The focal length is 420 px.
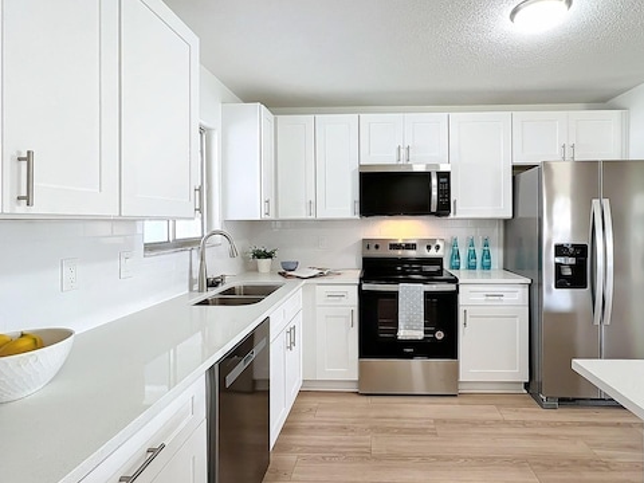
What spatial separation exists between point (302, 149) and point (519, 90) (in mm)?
1817

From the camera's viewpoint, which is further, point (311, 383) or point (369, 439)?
point (311, 383)

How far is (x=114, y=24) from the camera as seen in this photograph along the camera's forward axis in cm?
137

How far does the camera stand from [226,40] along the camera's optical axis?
7.93 ft

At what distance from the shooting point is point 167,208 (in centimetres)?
174

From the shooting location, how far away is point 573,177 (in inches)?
109

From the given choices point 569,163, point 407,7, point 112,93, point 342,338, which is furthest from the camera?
point 342,338

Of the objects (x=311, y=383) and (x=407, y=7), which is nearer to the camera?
(x=407, y=7)

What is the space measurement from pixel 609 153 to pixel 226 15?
3031 mm

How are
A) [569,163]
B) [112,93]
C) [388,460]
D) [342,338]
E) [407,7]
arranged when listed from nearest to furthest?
[112,93]
[407,7]
[388,460]
[569,163]
[342,338]

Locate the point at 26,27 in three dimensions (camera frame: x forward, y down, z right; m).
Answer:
(1.03, -0.50, -0.68)

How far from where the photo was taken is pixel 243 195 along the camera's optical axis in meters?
3.24

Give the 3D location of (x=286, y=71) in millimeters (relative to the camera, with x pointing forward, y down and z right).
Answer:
(2885, -1173, -235)

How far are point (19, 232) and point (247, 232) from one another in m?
2.43

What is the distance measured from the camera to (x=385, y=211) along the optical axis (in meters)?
3.38

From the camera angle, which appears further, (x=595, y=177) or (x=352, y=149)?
(x=352, y=149)

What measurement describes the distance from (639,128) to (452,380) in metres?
2.44

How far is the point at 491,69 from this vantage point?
271 cm

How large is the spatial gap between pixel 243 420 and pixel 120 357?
0.60 m

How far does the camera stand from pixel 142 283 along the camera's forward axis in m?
2.12

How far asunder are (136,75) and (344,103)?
2420 mm

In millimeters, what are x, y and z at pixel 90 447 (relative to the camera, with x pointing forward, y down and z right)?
(854, 385, -429)

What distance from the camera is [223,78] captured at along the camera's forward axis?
3112mm
